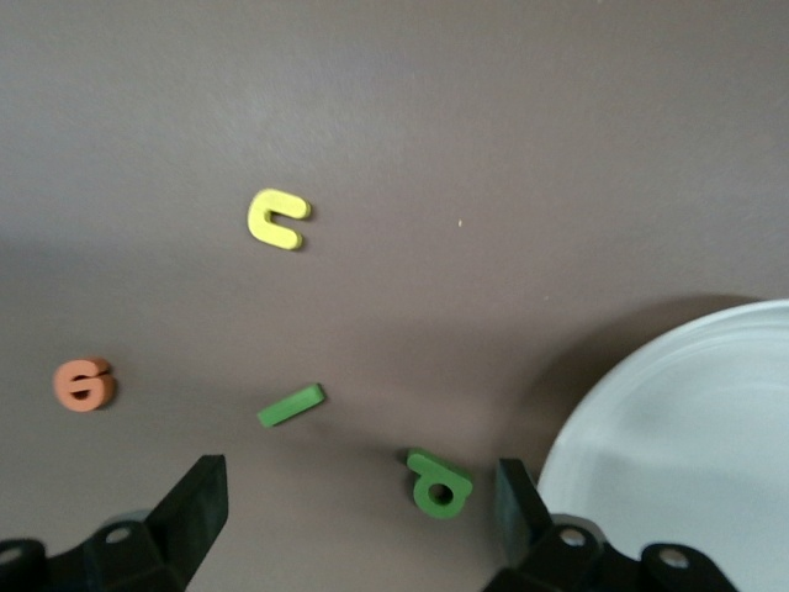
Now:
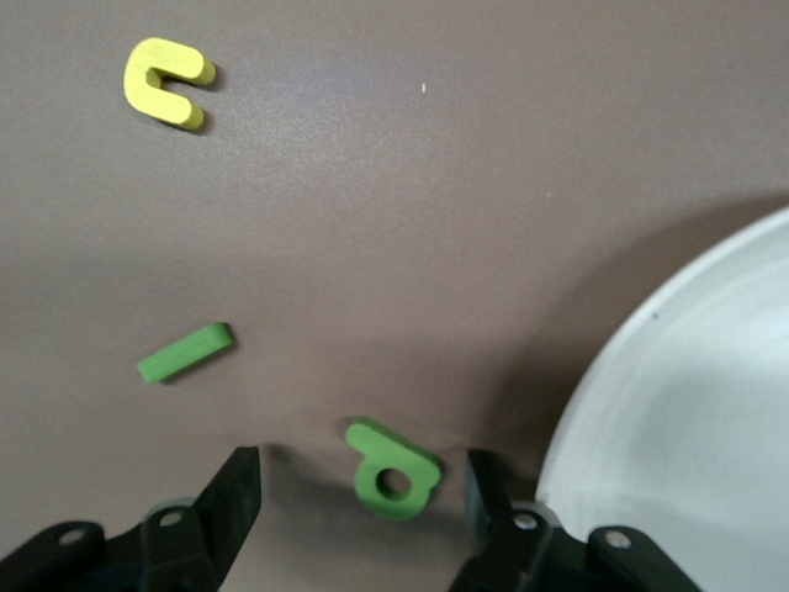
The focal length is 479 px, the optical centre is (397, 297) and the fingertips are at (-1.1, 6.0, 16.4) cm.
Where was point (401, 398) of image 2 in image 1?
[443, 433]
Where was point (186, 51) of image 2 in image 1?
[293, 199]
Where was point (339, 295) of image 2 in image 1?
[400, 362]
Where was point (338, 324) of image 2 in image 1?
[399, 383]
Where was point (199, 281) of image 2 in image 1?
[299, 354]
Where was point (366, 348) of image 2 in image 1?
[420, 399]
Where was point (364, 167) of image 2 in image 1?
[417, 274]
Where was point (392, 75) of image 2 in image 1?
[438, 213]
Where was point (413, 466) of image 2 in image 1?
[453, 481]
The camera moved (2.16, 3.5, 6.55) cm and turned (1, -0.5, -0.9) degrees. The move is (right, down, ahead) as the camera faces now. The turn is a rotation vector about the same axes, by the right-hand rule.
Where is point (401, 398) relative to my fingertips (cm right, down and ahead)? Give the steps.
In image 1: (443, 433)
Lens distortion: small
Corrected for the turn = (443, 433) rotated by (-1, 0.5, 0.9) degrees = (445, 443)
Parallax in y = 443 - 398 = 45 px
Pixels from centre = 443 - 297 = 146 px
Depth = (focal length · move down - pixels from centre · move ahead) / parallax = (479 · 3.5 - 146 · 6.55) / 45 = (1676.5 - 956.3) / 45 = 720.2 / 45 = 16.0 cm
Right of the camera = (x - centre x) · depth / focal length = (401 - 397) · 16.0 / 479 = 0.1 cm
Down from the camera = (y - centre y) · depth / focal length = (398 - 297) · 16.0 / 479 = 3.4 cm
Offset = (right, down, depth) - fingertips = (0.1, 3.4, 16.0) - (-1.1, 6.0, 16.4) = (1.2, -2.6, -0.4) cm
Would closing now pinch that exact spot? no
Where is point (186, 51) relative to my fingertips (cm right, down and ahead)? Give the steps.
In image 1: (293, 199)
Lens distortion: small
Corrected for the turn = (293, 199) rotated by (-1, 0.5, 0.9) degrees = (299, 206)
Parallax in y = 206 - 51 = 155 px
Pixels from centre = 206 - 297 = -91 px
Depth = (focal length · move down - pixels from centre · move ahead) / parallax = (479 · 3.5 - (-91) · 6.55) / 155 = (1676.5 - (-596.05)) / 155 = 2272.55 / 155 = 14.7 cm
Right of the camera ≈ -6.6 cm
Down from the camera ≈ -7.7 cm
Offset = (right, down, depth) - fingertips = (-6.6, -7.7, 14.7) - (-1.1, 6.0, 16.4) = (-5.5, -13.7, -1.7) cm
Would closing now pinch that exact spot? no
